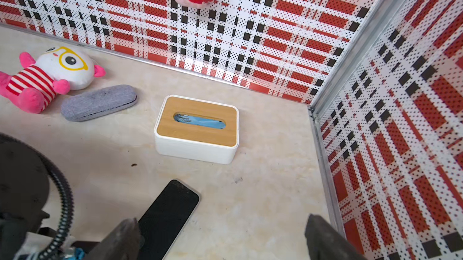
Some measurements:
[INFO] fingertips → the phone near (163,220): 0.31 meters
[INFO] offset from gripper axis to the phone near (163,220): 0.10 meters left, then 0.23 meters down
